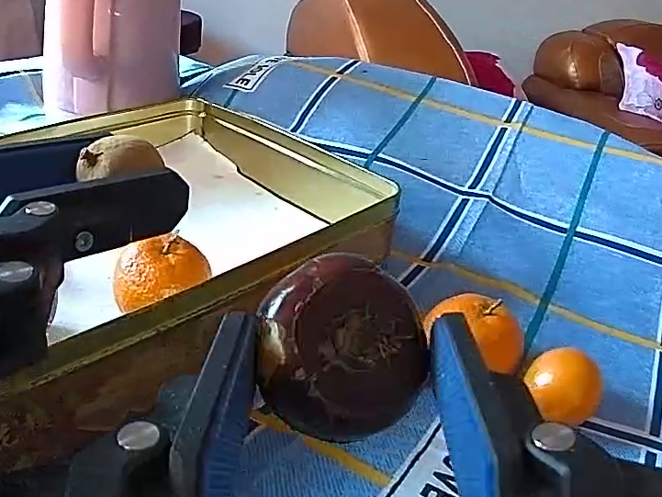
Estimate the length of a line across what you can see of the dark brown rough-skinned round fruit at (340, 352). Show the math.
Actual size ≈ 3.9 cm
Endpoints: (313, 259), (364, 436)
Size in the image = sqrt((364 - 313)^2 + (436 - 259)^2) = 184 px
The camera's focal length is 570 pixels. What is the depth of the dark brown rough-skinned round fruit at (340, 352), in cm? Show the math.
Distance = focal length * actual size / size in the image = 570 * 3.9 / 184 = 12.1 cm
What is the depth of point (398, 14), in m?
1.400
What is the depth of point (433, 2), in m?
2.524
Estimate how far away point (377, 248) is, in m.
0.296
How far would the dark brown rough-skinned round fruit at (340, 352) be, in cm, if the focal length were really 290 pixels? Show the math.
Distance = focal length * actual size / size in the image = 290 * 3.9 / 184 = 6.1 cm
